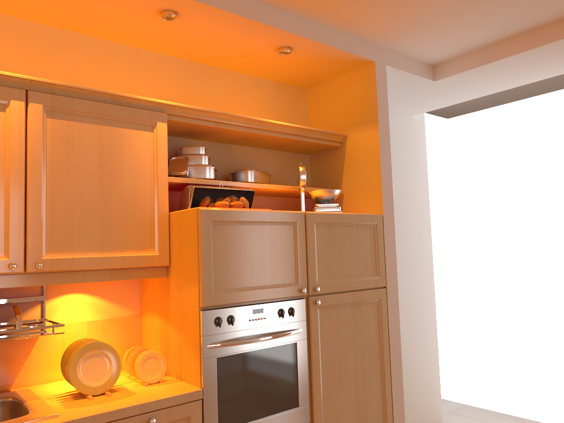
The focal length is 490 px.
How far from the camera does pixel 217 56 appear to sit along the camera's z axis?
2727 mm

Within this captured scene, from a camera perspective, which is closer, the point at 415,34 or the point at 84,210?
the point at 84,210

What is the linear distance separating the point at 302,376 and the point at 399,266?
174 centimetres

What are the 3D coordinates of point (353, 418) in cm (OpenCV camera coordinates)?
(37, 107, 253)

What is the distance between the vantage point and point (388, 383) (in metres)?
2.71

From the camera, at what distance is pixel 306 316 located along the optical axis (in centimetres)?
240

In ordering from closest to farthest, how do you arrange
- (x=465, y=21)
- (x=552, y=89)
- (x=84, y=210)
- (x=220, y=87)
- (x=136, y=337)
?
(x=84, y=210), (x=136, y=337), (x=465, y=21), (x=220, y=87), (x=552, y=89)

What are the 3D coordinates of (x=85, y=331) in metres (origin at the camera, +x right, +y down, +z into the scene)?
(-0.92, 0.56, 2.28)

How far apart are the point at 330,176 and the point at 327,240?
0.73 m

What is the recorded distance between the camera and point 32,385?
2.13 meters

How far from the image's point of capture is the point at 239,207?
2305 millimetres

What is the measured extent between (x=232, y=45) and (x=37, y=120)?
3.61 feet

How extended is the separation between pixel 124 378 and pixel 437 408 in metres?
2.78

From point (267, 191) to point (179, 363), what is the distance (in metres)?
1.07

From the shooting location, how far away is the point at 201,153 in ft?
8.33

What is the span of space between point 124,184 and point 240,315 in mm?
766

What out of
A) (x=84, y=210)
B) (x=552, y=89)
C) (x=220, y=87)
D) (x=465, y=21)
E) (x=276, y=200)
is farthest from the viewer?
(x=552, y=89)

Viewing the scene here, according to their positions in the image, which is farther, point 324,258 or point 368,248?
point 368,248

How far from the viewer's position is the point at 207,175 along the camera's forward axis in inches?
98.3

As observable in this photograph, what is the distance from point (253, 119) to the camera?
2.59 meters

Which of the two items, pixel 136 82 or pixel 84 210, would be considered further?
pixel 136 82

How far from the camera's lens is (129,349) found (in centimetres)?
223

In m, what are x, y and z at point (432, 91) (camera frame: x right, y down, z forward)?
(1.07, -0.85, 3.48)
